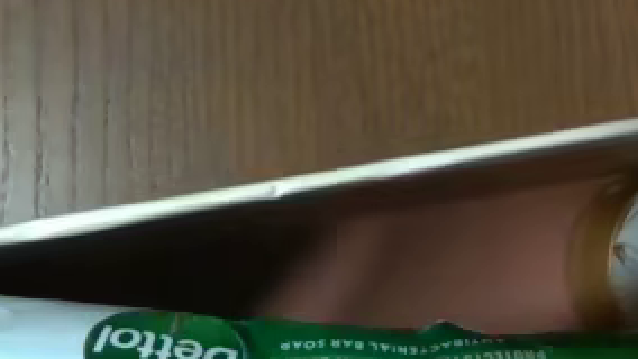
Question: In the actual world, the spot at pixel (61, 39) is how far from the spot at pixel (270, 48)?
a: 4.9 centimetres b: 3.3 centimetres
Answer: a

Question: Tell me the distance from the viewpoint to the spot at pixel (187, 117).
a: 9.9 centimetres b: 55.0 centimetres c: 17.5 centimetres d: 31.0 centimetres
Answer: c

Question: Distance of the spot at pixel (270, 48) from the lens?
a: 37.1 centimetres b: 17.9 centimetres
Answer: b

Question: Estimate depth: the spot at pixel (142, 277).
a: 16.9 centimetres b: 11.1 centimetres
Answer: a

Question: how far between the spot at pixel (57, 131) and the spot at pixel (142, 277)
a: 7.1 centimetres b: 12.7 centimetres c: 3.9 centimetres
Answer: c

